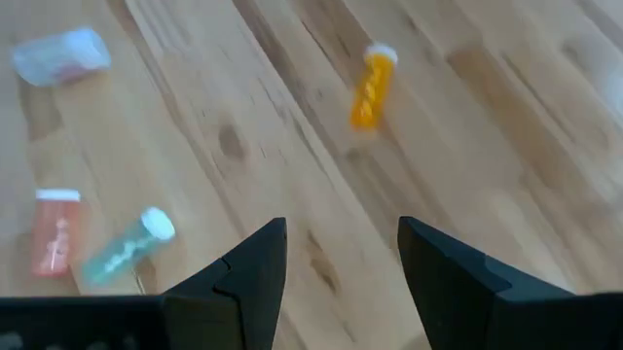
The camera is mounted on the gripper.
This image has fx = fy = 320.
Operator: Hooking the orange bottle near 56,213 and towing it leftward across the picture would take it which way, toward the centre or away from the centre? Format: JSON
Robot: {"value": "away from the centre"}
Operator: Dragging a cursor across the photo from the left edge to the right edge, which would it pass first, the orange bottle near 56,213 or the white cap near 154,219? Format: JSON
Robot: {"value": "the orange bottle"}
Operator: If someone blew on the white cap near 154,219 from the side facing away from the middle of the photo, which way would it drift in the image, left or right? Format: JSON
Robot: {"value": "right"}
